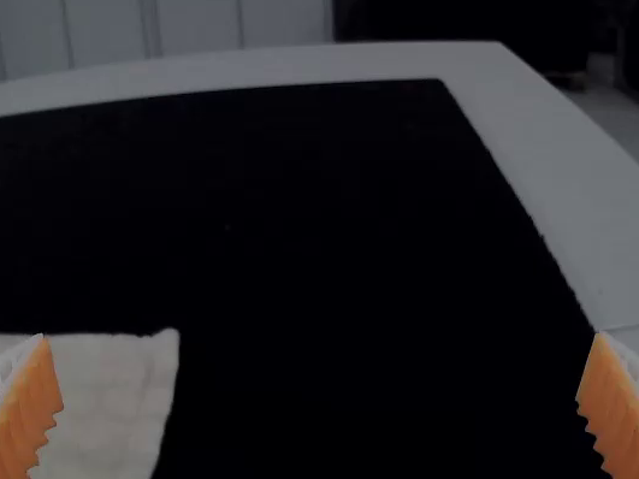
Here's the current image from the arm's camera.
Query: In this picture, how far from the camera is point <431, 99>?
Result: 753 millimetres
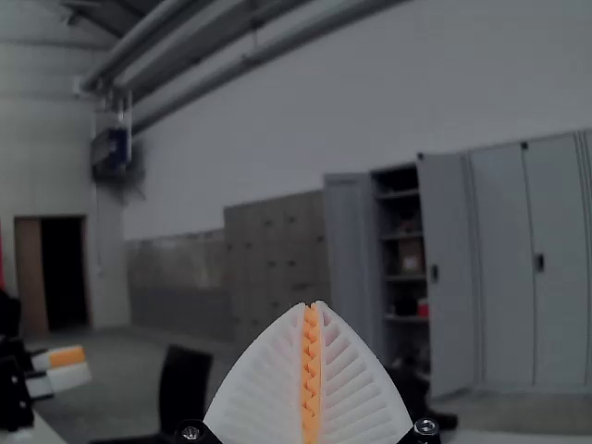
Query: In this picture, how far from the camera is point <211, 184>?
Result: 6515 millimetres
